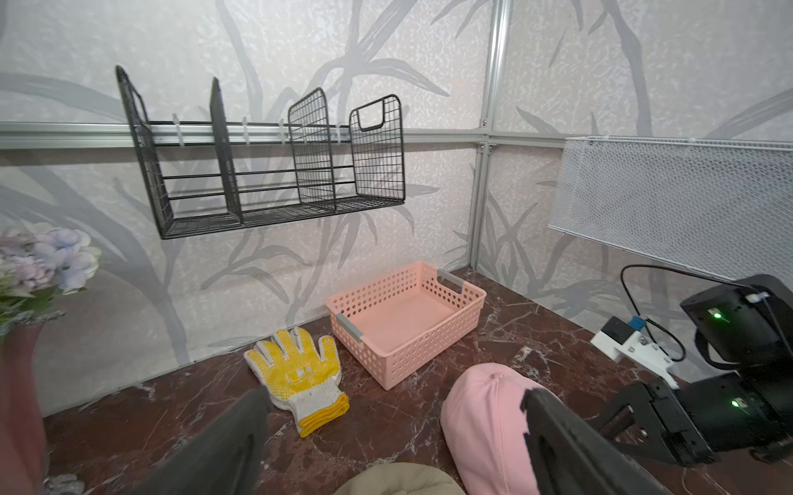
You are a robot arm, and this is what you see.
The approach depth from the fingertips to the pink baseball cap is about 5 inches.
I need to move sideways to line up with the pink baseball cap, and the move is 4 inches to the right.
